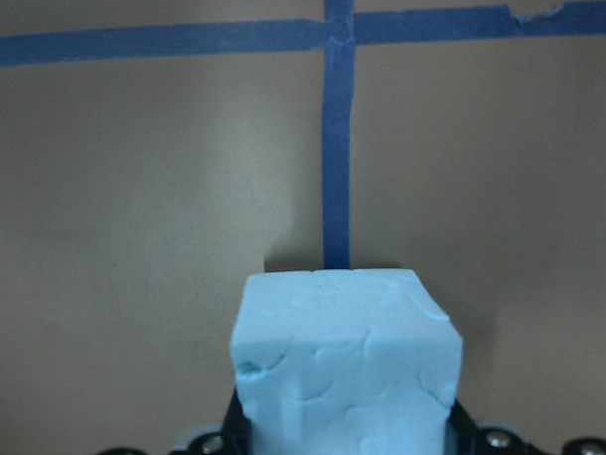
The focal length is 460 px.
The distance between the camera and the spot at pixel x=80, y=209 comes out to 0.183 metres.
From the viewpoint of this photo, the spot at pixel x=580, y=155 is 0.158 metres away.
The spot at pixel x=151, y=302 appears at a camera distance of 0.192 metres.
From where the picture was taken, the spot at pixel x=196, y=102 is about 0.166 metres away.
In this image, the depth of the spot at pixel x=168, y=16 is roughly 0.158 metres.
Relative to the camera, the spot at pixel x=97, y=91 sits at a depth of 0.168 metres.
The segment joining the spot at pixel x=80, y=209 and the spot at pixel x=196, y=102 has a length of 0.064 metres.
A string stretched from the spot at pixel x=168, y=16 to the spot at pixel x=20, y=91 would measure 0.064 metres.
